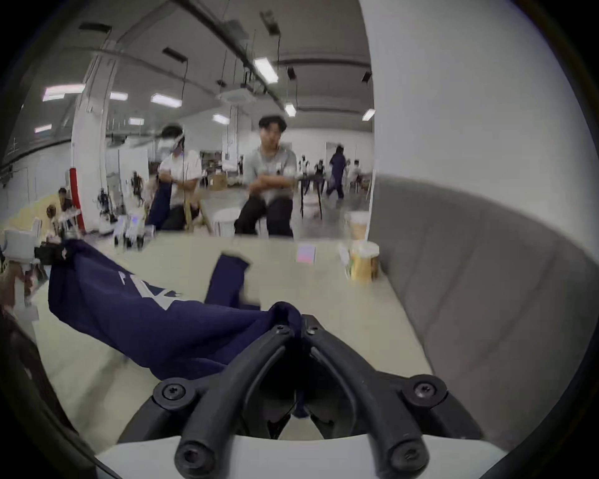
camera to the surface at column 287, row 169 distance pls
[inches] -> Estimated at 53.0 in.
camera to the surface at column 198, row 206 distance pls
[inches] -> Estimated at 53.3 in.
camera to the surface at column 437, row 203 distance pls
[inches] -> Estimated at 12.9 in.
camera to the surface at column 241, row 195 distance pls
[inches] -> Estimated at 218.6 in.
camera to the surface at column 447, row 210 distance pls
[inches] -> Estimated at 11.5 in.
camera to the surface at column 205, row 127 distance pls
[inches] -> Estimated at 288.6 in.
